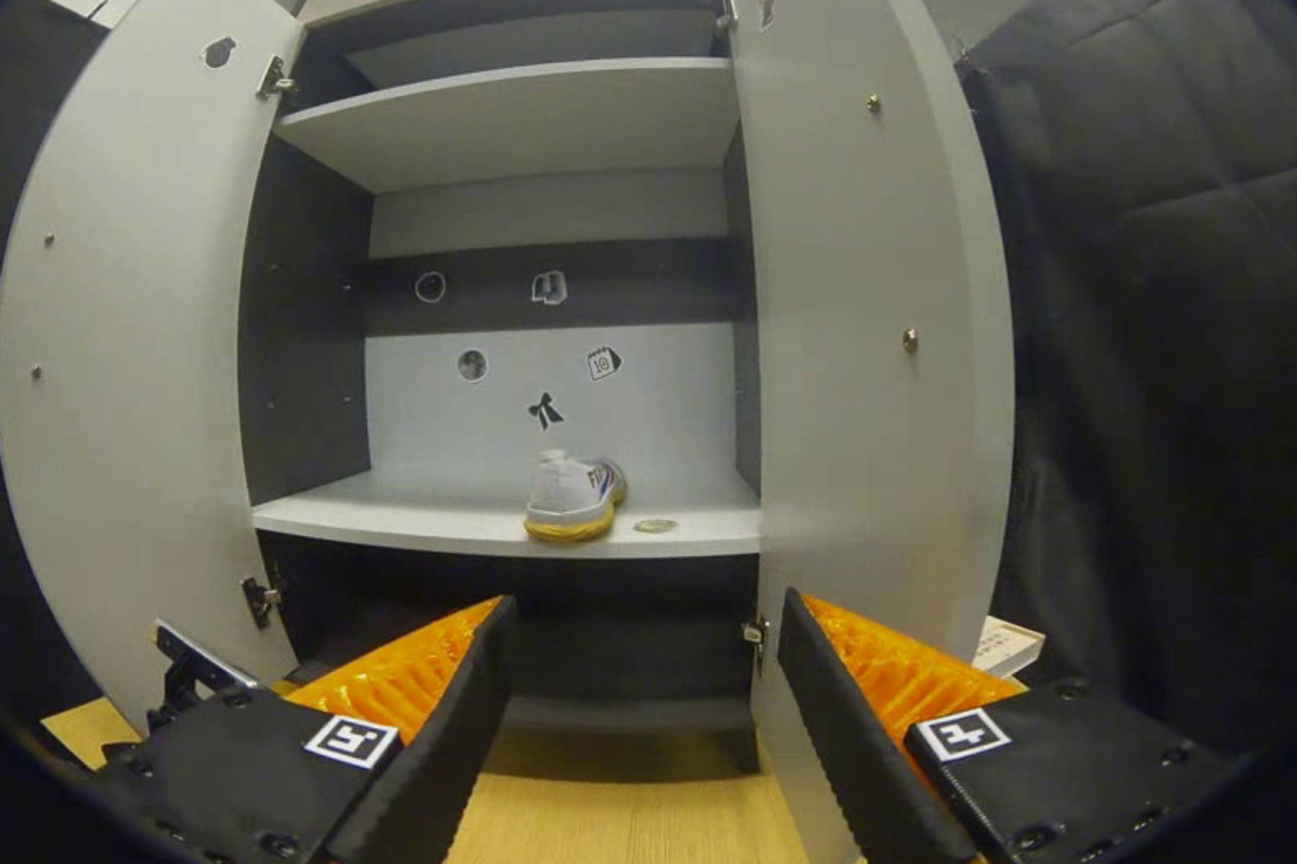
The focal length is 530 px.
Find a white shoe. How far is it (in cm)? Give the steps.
Position in the image: (581, 487)
Opposite edges: (531, 491), (614, 506)
Span in the image = sqrt((614 - 531)^2 + (506 - 491)^2) = 84 px
True span: about 6.4 cm
Distance = focal length * true span / span in the image = 530 * 6.4 / 84 = 40.4 cm
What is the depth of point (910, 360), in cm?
16.2
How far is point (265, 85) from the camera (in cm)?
34.4
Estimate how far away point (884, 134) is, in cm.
15.9
